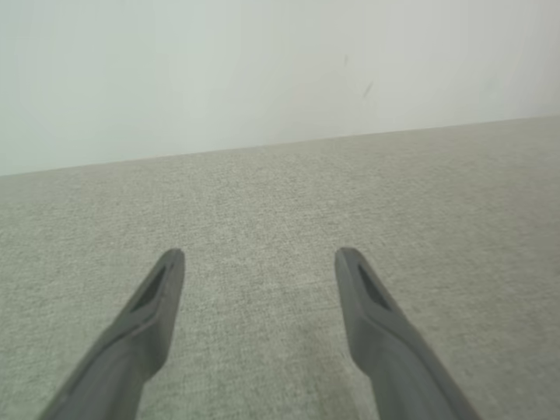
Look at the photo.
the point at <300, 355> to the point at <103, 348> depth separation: 5 centimeters
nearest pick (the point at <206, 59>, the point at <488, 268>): The point at <488, 268>
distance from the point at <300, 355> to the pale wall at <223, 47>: 39 centimeters
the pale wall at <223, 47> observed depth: 43 centimeters
